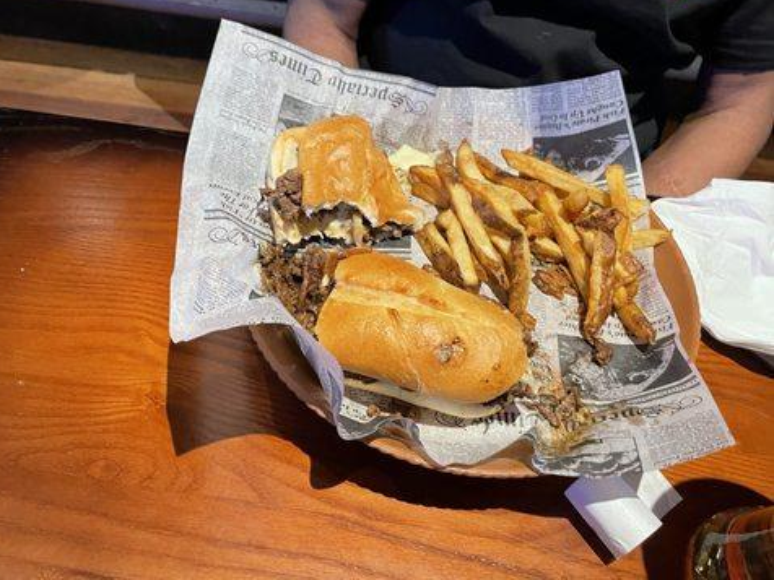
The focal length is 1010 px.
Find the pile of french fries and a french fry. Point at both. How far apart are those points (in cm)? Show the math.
Pile of french fries: pixel (537, 229), depth ≈ 58.0 cm
French fry: pixel (565, 179), depth ≈ 58.7 cm
Gap in the image plane ≈ 3.4 cm
Depth gap = 58.7 - 58.0 = 0.7 cm
Total distance = √(gap in the image plane² + depth gap²) = √(3.4² + 0.7²) = 3.5 cm
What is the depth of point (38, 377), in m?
0.51
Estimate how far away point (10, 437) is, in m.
0.48
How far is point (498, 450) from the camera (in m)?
0.48
